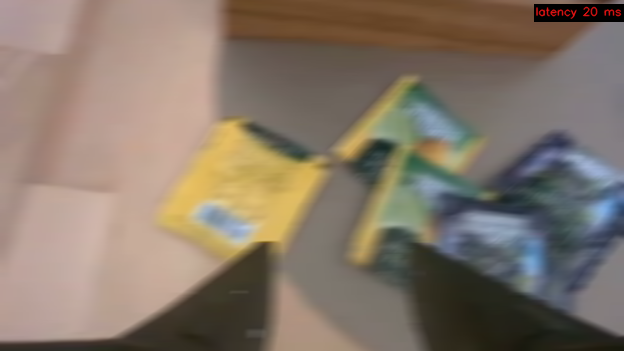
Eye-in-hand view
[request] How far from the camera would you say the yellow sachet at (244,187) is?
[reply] around 8.6 inches
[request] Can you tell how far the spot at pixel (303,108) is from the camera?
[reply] around 9.8 inches
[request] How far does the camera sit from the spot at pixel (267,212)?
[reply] around 8.5 inches
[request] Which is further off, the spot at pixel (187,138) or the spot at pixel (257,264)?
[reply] the spot at pixel (187,138)
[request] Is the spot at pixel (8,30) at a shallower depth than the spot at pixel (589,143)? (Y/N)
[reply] Y
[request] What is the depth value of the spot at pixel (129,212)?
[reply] around 8.2 inches
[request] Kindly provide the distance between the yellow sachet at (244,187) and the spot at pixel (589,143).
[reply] around 9.5 inches
